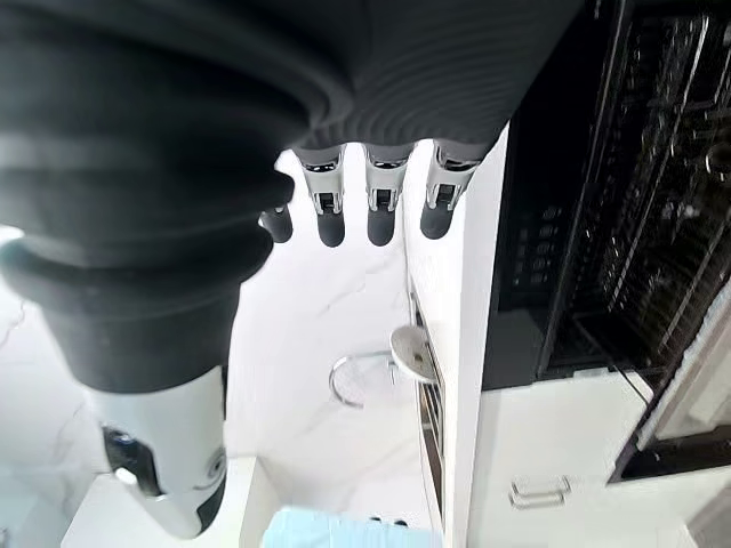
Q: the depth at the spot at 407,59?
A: 6.3 centimeters
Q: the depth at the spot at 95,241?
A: 4.7 centimeters
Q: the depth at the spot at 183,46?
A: 4.3 centimeters
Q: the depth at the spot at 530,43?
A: 6.2 centimeters
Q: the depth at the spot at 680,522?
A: 100.3 centimeters
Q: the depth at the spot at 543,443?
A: 72.8 centimeters
